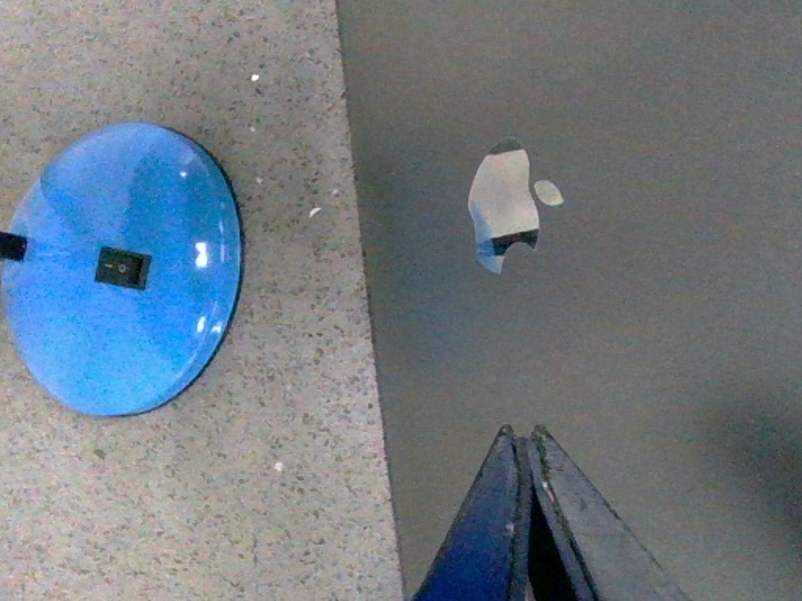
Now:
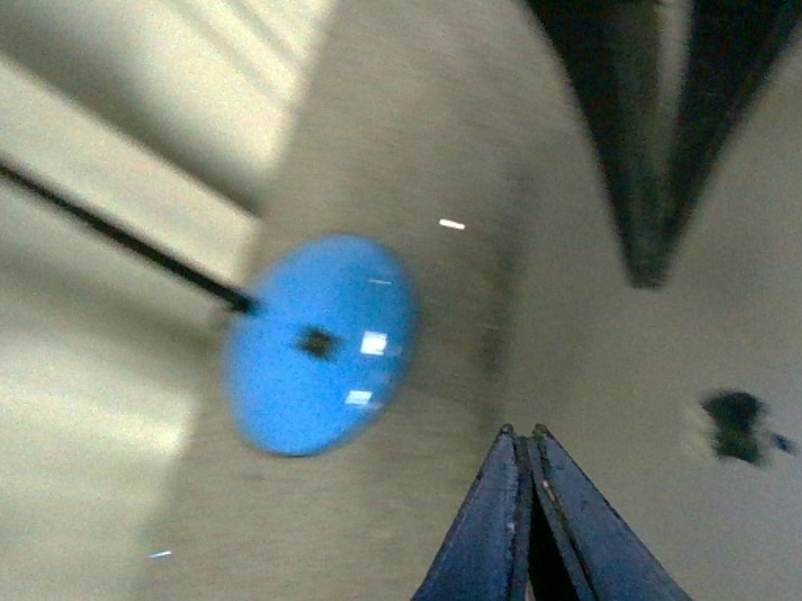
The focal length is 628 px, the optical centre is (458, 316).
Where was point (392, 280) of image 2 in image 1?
[194, 168]
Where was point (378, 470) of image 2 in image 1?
[250, 397]
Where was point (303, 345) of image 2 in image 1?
[102, 277]
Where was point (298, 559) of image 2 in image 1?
[188, 524]
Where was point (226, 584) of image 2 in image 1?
[111, 578]
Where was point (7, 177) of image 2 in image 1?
out of view
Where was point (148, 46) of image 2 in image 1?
out of view
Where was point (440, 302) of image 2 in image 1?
[264, 180]
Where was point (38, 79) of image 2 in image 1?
out of view
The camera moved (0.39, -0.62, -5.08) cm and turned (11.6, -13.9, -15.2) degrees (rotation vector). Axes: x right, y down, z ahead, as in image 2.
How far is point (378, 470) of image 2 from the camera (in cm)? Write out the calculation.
Match in image 1: (250, 397)
Lens distortion: small
With the camera's turn undone = (250, 397) rotated by (-11.6, 13.9, 15.2) degrees = (373, 485)
Parallax in y = 485 - 470 = 15 px
Pixels from centre = 485 - 316 = 169 px
Depth = (focal length × move down - pixels from centre × move ahead) / parallax = (628 × (-0.62) - 169 × (-5.08)) / 15 = (-389.36 - (-858.52)) / 15 = 469.16 / 15 = 31.3 cm
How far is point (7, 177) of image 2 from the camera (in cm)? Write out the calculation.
Match in image 1: out of view, so can't triangulate
Depth ≈ 26.5 cm
